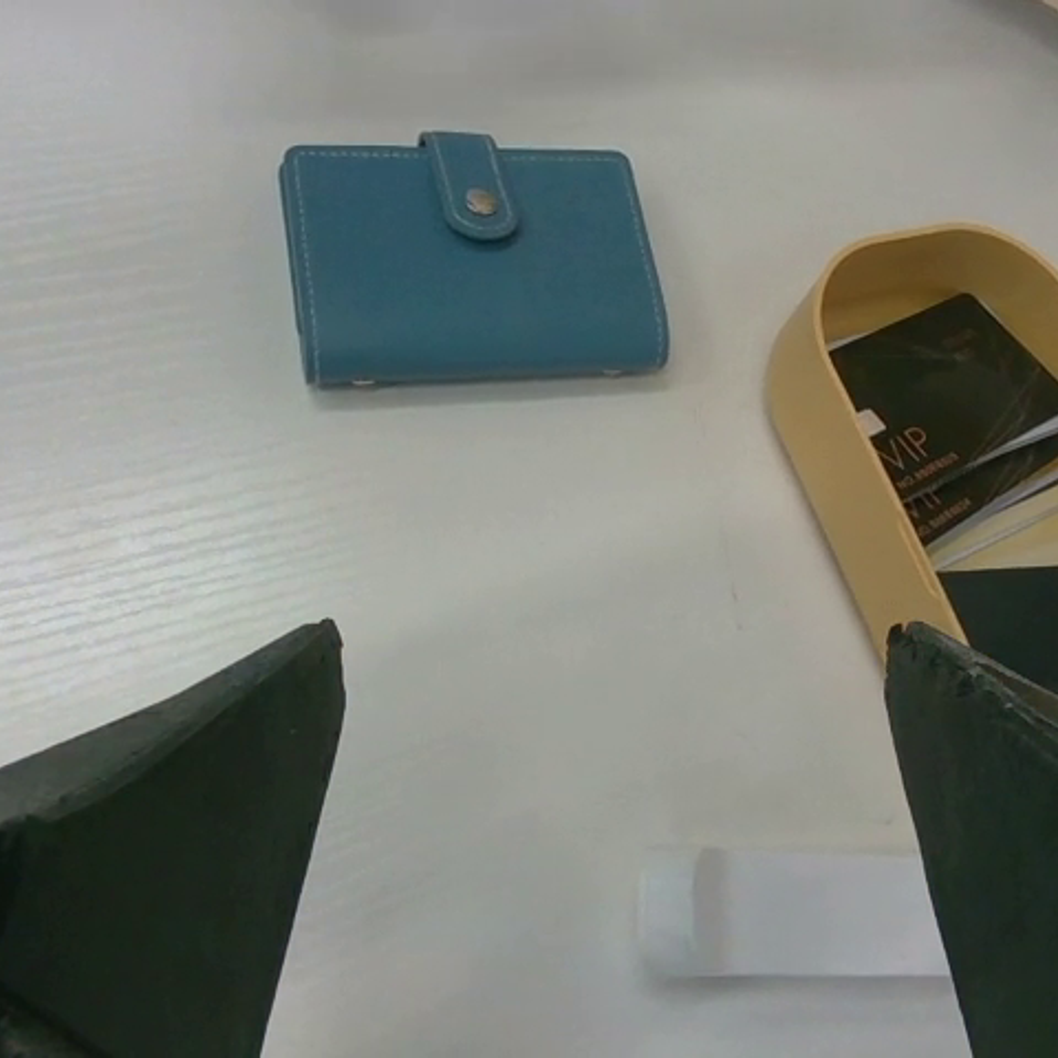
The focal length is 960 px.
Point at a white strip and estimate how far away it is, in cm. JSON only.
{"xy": [783, 915], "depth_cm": 23.2}
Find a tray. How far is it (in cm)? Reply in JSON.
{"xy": [790, 375], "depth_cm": 28.3}
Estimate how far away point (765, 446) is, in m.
0.30
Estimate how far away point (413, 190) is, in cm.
27.3
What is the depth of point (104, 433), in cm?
24.4
